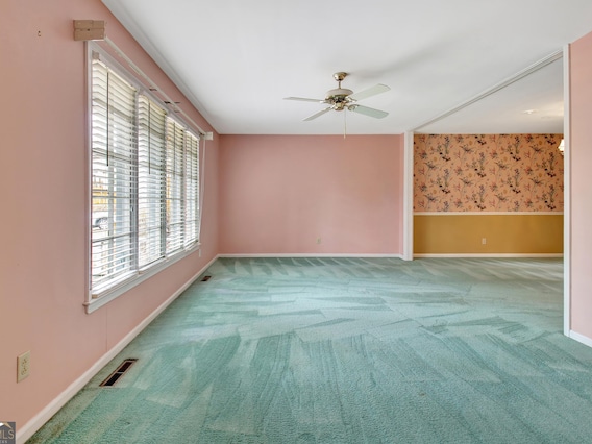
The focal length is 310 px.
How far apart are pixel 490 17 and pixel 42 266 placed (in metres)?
3.37

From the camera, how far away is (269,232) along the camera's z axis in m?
6.35

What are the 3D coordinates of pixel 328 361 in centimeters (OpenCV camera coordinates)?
(23, 98, 217)

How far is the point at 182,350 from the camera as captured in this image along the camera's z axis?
2.25 meters

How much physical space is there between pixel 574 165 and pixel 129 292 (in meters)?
3.83

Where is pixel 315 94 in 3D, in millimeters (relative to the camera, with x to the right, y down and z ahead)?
(237, -1637, 3935)

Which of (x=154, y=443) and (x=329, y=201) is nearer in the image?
(x=154, y=443)

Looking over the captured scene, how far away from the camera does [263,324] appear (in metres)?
2.80

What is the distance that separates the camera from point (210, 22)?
234 centimetres

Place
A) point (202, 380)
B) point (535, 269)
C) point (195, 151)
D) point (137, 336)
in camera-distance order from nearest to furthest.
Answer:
1. point (202, 380)
2. point (137, 336)
3. point (195, 151)
4. point (535, 269)

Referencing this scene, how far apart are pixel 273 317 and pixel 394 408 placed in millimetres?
1524

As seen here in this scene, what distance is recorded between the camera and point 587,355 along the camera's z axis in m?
2.36

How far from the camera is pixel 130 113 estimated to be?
2441 millimetres

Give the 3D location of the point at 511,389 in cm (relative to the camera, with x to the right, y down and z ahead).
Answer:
(128, 100, 189)

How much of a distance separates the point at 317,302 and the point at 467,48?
288 cm

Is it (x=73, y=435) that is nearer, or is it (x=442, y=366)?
(x=73, y=435)

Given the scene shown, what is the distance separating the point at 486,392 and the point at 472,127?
17.5 ft

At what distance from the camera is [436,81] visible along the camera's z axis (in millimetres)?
3601

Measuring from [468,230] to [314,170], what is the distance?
11.3ft

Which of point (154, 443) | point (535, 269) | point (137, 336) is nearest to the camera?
point (154, 443)

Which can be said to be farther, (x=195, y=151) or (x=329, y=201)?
(x=329, y=201)

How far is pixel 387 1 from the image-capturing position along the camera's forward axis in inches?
84.8

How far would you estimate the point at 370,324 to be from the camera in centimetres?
287
